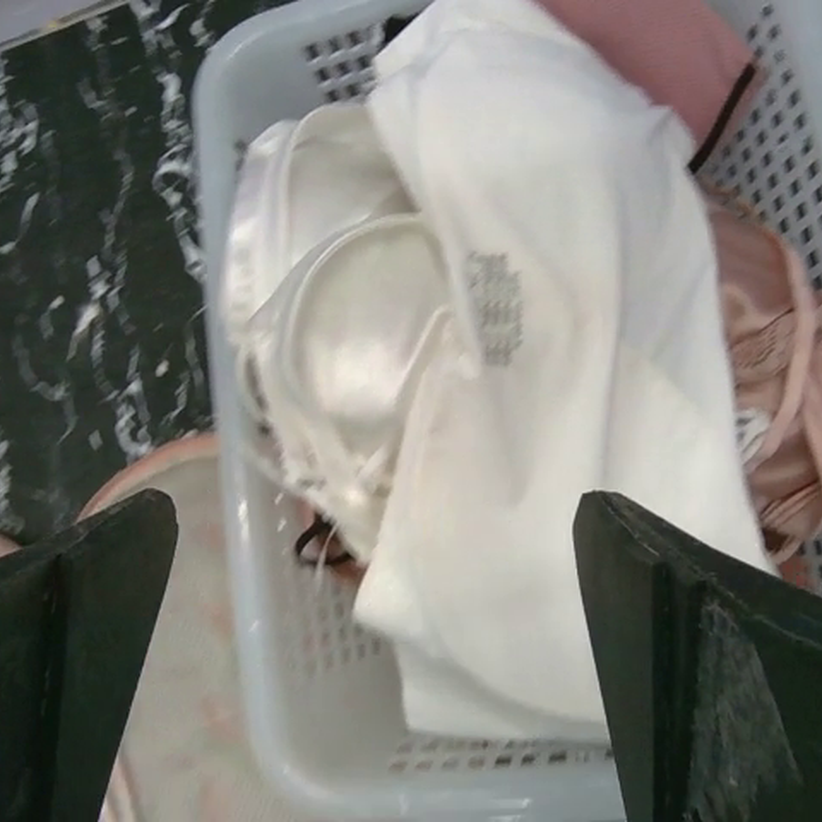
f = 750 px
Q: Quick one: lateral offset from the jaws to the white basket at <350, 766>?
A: Close to 1.7 centimeters left.
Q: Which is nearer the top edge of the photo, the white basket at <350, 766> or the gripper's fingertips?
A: The gripper's fingertips are nearer the top of the photo than the white basket at <350, 766>.
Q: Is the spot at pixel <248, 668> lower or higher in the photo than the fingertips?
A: In the photo, the spot at pixel <248, 668> appears lower than the fingertips.
